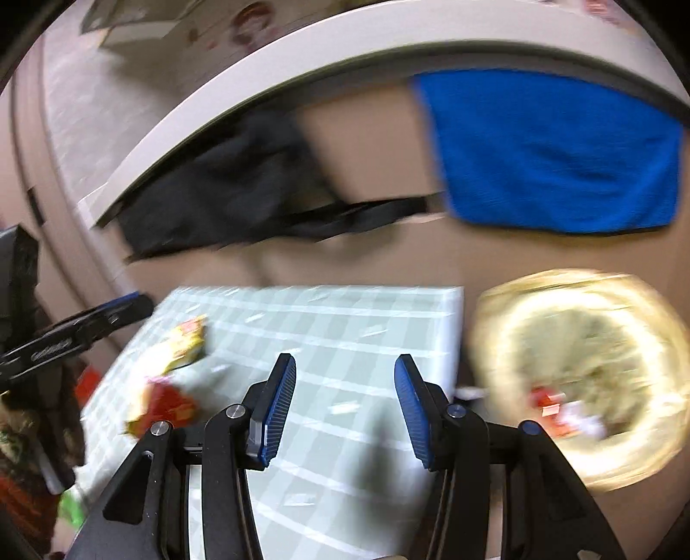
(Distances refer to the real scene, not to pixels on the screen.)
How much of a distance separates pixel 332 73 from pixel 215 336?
39.1 cm

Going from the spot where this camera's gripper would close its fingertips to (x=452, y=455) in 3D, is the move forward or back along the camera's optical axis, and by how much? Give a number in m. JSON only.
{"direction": "back", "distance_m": 0.070}

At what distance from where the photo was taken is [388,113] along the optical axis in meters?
0.22

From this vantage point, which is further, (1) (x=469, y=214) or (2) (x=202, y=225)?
(2) (x=202, y=225)

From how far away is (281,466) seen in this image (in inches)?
7.89

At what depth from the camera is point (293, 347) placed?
12.54 inches

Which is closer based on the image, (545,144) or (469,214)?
(545,144)

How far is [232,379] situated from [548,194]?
1.374ft

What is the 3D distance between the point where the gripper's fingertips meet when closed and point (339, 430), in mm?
129

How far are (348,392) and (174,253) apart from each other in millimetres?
490

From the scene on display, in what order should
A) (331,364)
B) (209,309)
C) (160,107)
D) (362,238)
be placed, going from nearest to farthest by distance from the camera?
(331,364), (362,238), (209,309), (160,107)

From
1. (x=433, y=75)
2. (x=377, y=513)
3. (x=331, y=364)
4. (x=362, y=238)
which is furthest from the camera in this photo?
(x=362, y=238)

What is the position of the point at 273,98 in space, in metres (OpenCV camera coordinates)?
(-0.079, -0.219, 0.233)

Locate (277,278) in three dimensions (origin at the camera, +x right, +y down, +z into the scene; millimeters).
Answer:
(-110, -23, 428)

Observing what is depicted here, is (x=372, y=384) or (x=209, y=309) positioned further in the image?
(x=209, y=309)

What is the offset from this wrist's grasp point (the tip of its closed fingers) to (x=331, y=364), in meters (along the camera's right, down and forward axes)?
(-0.015, 0.043, 0.155)

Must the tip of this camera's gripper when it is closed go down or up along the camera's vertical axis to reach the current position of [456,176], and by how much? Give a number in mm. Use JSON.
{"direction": "up", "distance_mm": 149}

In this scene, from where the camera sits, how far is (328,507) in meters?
0.16

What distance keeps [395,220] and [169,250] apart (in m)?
0.48

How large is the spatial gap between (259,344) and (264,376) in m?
0.06

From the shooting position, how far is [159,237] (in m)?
0.45

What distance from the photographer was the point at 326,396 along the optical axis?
0.25 m

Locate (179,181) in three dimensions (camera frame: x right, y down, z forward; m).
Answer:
(-0.262, -0.176, 0.338)

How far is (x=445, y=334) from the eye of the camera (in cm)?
26.6

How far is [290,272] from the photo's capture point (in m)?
0.41

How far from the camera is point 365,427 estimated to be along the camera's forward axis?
21.6 centimetres

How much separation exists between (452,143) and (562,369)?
1.055 ft
